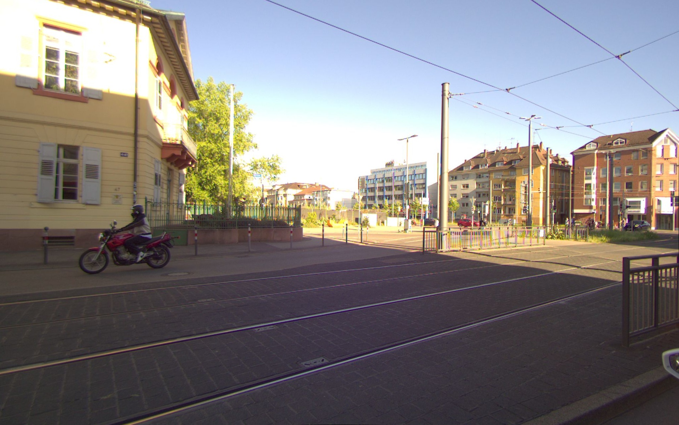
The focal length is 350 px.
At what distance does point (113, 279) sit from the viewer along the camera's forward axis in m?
7.41

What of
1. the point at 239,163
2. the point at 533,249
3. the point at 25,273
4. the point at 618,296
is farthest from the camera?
the point at 239,163

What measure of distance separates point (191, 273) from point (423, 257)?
689 centimetres

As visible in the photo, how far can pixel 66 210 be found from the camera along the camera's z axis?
12653 mm

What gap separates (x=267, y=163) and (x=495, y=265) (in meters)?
53.5

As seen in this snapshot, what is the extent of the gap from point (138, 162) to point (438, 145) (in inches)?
470

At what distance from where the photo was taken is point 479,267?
912cm

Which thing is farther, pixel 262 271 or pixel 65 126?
pixel 65 126

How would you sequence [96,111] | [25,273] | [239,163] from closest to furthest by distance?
[25,273] < [96,111] < [239,163]

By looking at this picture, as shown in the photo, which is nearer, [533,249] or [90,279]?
[90,279]

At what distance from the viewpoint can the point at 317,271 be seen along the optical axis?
8226mm

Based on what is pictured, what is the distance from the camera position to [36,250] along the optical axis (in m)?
11.4

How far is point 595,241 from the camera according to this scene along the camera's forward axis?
19725 mm

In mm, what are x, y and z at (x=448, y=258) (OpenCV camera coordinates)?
(3376, 1329, 11021)

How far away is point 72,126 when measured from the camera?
1269cm

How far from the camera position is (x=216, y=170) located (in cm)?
5546

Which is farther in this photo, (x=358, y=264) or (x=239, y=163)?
(x=239, y=163)

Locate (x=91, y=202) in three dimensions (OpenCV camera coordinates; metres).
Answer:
(-9.41, -0.45, 13.04)

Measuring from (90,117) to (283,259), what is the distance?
9140mm

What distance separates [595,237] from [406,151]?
55.5 ft

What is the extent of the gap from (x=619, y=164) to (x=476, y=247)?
3263 inches

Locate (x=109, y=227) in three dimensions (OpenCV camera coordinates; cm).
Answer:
(-892, 45, 1333)

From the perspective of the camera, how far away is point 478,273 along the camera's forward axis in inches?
324
